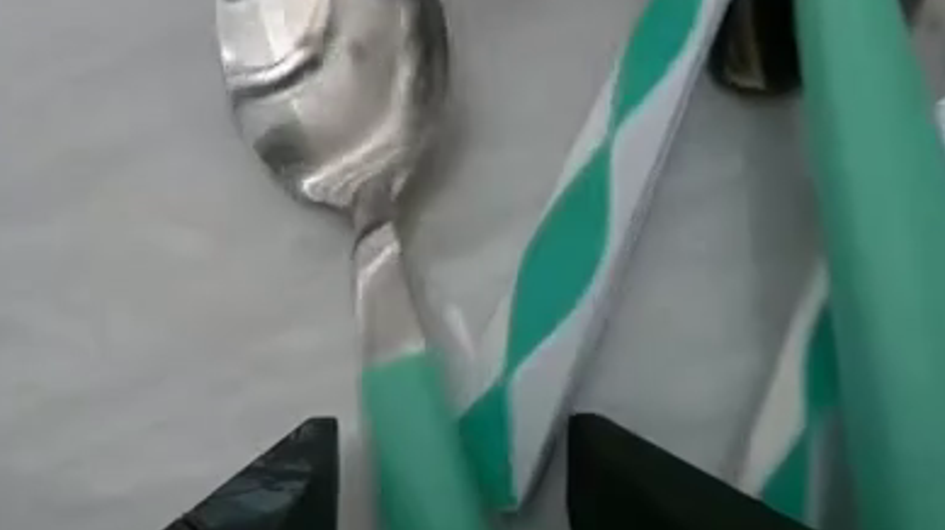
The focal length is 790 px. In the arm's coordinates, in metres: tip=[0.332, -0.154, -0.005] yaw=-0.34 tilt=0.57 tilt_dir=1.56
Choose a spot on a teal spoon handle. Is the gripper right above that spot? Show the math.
Teal spoon handle: at (423, 506)
Where the gripper would land: (441, 453)
Error right in the image ≈ -0.001 m
Error up in the image ≈ -0.007 m
Image right, in the arm's axes = (cos(yaw), sin(yaw)) = (cos(-0.34), sin(-0.34)) = (0.943, -0.333)
Image up, in the arm's axes = (-sin(yaw), cos(yaw)) = (0.333, 0.943)
Move = error right · image right + error up · image up = -0.001 · (0.943, -0.333) + (-0.007) · (0.333, 0.943) = (-0.003, -0.006) m
Goal = tip + move = (0.332, -0.154) + (-0.003, -0.006) = (0.329, -0.160) m
Distance to move = √((-0.003)² + (-0.006)²) = 0.007 m
Lined up (within 0.02 m)? 0.007 < 0.02, so yes
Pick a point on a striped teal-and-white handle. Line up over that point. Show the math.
Striped teal-and-white handle: at (606, 190)
Where the gripper would land: (441, 453)
Error right in the image ≈ 0.023 m
Error up in the image ≈ 0.033 m
Image right, in the arm's axes = (cos(yaw), sin(yaw)) = (cos(-0.34), sin(-0.34)) = (0.943, -0.333)
Image up, in the arm's axes = (-sin(yaw), cos(yaw)) = (0.333, 0.943)
Move = error right · image right + error up · image up = 0.023 · (0.943, -0.333) + 0.033 · (0.333, 0.943) = (0.033, 0.023) m
Goal = tip + move = (0.332, -0.154) + (0.033, 0.023) = (0.365, -0.131) m
Distance to move = √(0.033² + 0.023²) = 0.040 m
Lined up before the move (within 0.02 m)? 0.040 ≥ 0.02, so no
